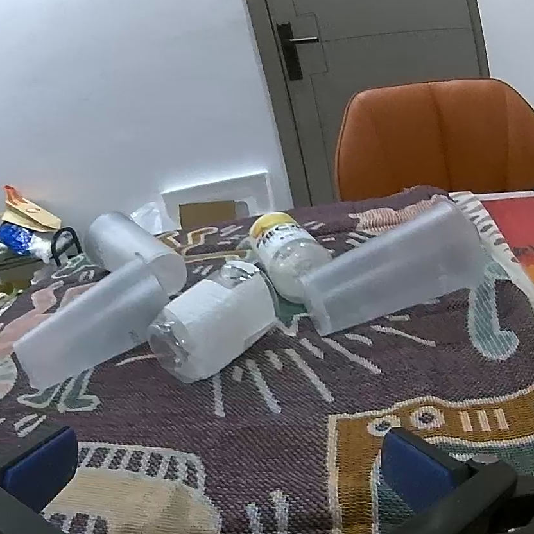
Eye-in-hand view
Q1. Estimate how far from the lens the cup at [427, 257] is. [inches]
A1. Around 14.9 in.

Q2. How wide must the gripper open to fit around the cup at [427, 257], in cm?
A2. Around 6.7 cm.

